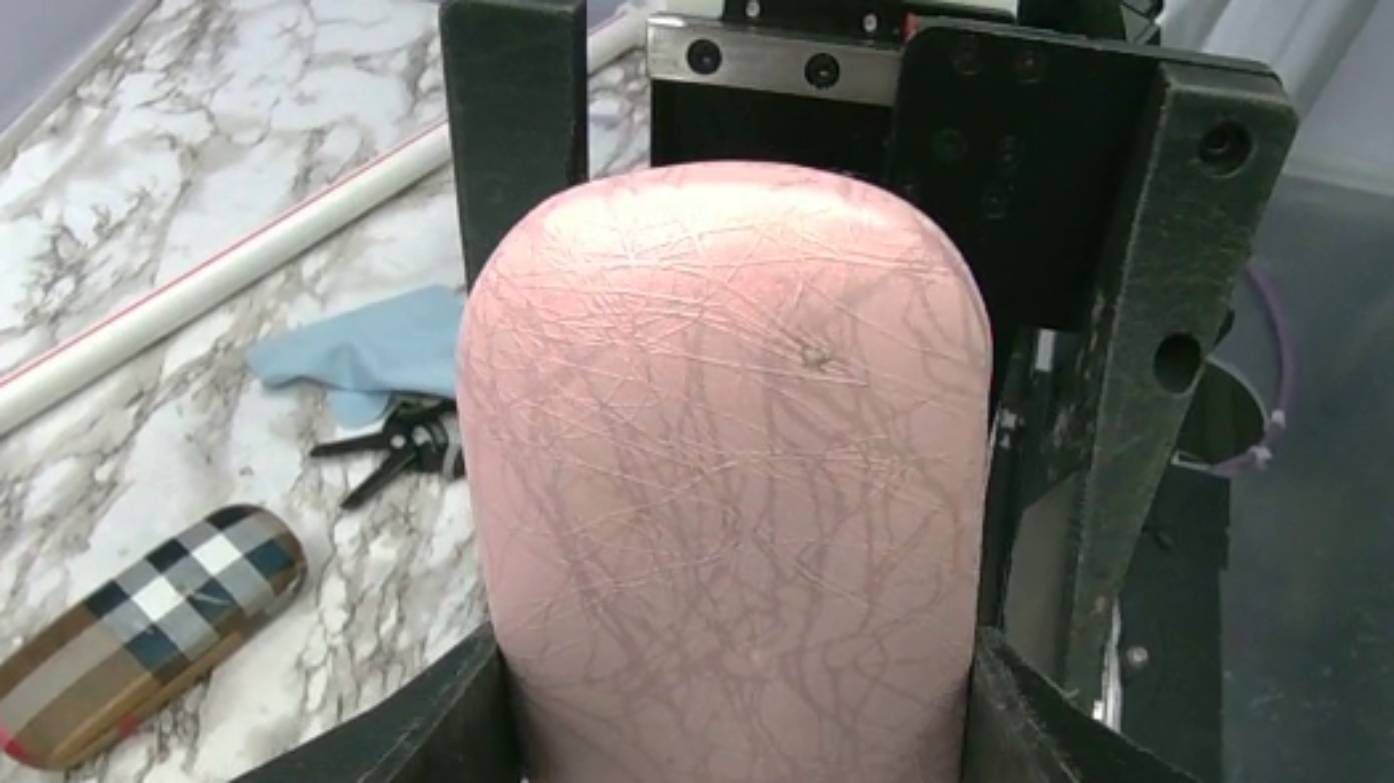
Width of the brown plaid case greater than 13 centimeters? (Y/N) N
Can you tell how far the light blue cloth is from the camera? Its depth is about 63.1 centimeters.
Measure the straight-line distance from the brown plaid case located at x=179, y=611 to the light blue cloth located at x=373, y=354. 19.7 centimeters or so.
